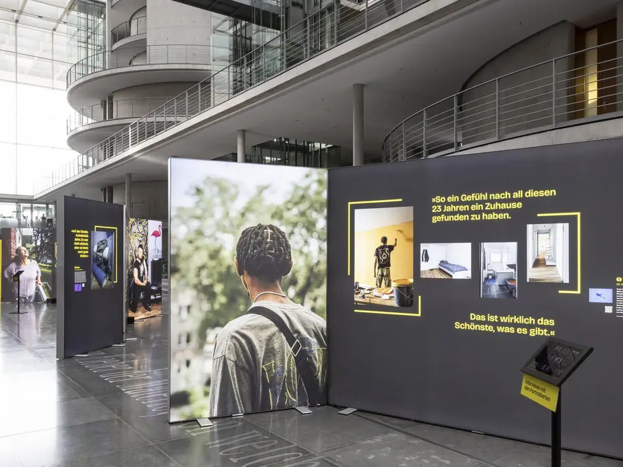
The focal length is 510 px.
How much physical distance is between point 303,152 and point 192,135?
6944 mm

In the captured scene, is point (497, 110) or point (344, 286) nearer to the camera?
point (344, 286)

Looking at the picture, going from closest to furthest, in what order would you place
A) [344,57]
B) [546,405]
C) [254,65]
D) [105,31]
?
1. [546,405]
2. [344,57]
3. [254,65]
4. [105,31]

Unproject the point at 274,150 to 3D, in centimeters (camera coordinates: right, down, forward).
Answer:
(-194, -436, 2712)

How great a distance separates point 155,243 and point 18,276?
4840mm

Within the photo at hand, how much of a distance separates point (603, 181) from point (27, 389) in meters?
7.33

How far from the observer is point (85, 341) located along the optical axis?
9409mm

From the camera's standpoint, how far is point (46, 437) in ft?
16.9

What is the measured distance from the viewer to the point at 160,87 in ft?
103

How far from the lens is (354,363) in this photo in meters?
5.92

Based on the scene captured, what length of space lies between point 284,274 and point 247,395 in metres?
1.41

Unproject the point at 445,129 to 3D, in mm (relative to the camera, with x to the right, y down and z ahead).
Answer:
(5124, -4006, 19517)

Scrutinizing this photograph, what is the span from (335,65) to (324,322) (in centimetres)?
893

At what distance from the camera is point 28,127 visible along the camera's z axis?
4235 cm

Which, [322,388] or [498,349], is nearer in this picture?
[498,349]

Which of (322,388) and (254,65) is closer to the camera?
(322,388)

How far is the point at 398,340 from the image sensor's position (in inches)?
220

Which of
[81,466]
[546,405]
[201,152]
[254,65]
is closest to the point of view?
[546,405]

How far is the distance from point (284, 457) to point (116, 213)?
718 cm

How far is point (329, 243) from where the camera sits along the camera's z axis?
6.16m

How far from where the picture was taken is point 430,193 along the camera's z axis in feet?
18.0

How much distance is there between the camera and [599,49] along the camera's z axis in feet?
35.9

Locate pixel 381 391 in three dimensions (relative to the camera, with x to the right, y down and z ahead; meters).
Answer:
(0.78, 1.77, 5.70)
